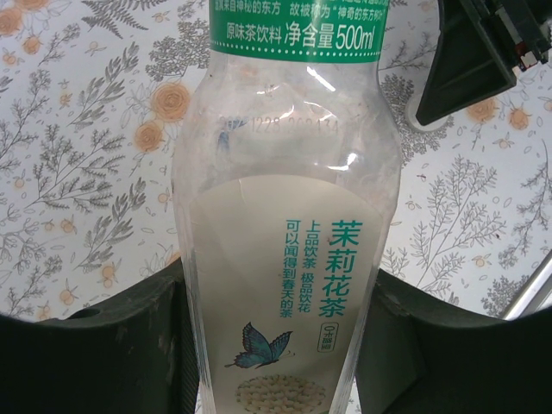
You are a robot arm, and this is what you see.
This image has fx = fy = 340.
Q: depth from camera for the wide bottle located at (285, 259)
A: 0.077 m
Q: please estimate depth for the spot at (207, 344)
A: 0.099 m
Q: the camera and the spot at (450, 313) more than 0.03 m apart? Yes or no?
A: yes
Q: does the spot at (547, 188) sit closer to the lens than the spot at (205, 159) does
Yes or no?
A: no
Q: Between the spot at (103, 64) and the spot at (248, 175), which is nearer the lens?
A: the spot at (248, 175)
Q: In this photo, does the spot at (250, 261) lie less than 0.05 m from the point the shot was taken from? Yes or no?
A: no
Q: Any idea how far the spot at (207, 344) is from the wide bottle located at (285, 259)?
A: 0.042 m
